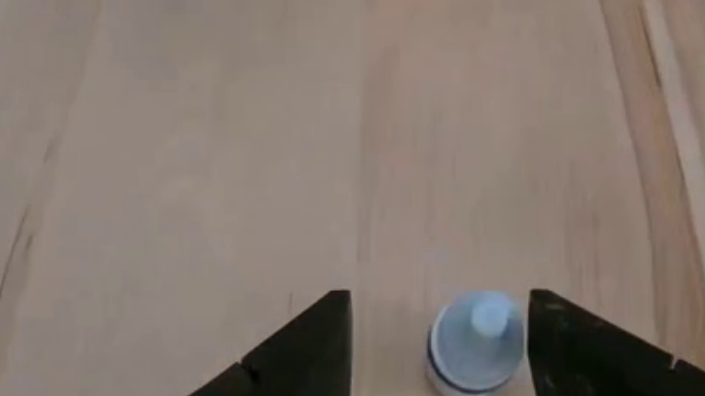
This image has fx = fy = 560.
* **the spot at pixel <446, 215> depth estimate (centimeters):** 15
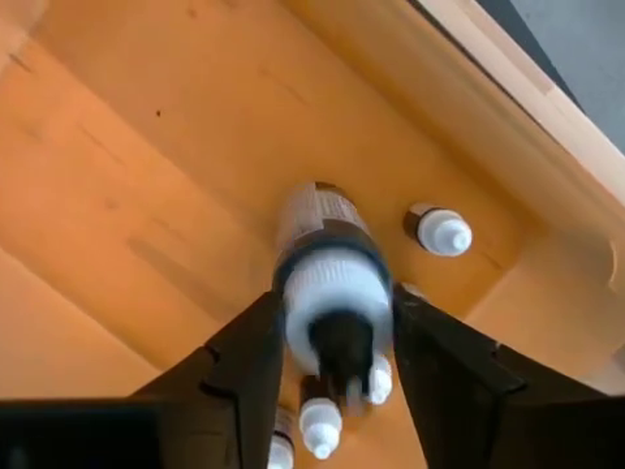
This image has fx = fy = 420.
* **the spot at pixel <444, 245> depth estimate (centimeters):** 16
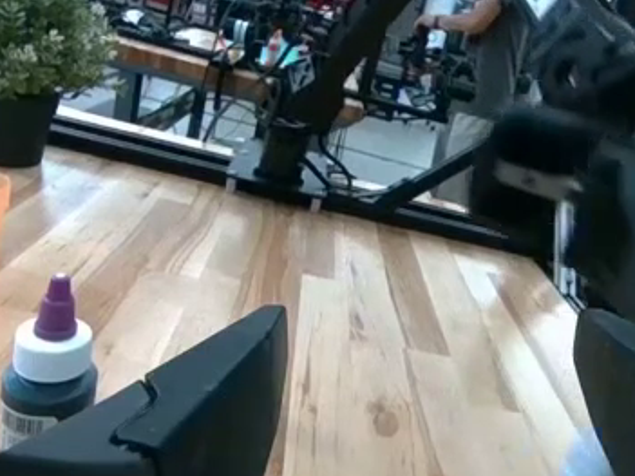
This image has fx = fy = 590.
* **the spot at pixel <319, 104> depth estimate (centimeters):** 69
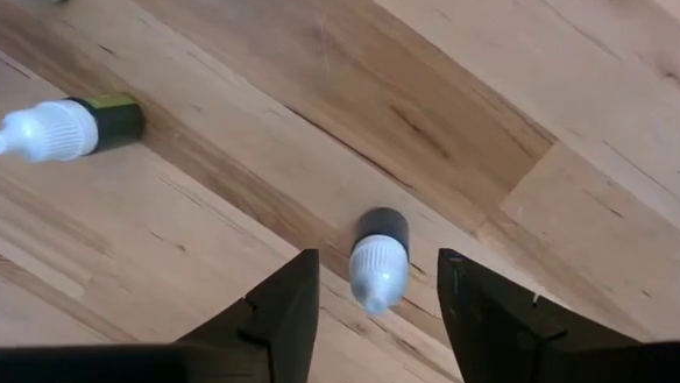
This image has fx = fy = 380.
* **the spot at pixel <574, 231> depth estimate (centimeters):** 13
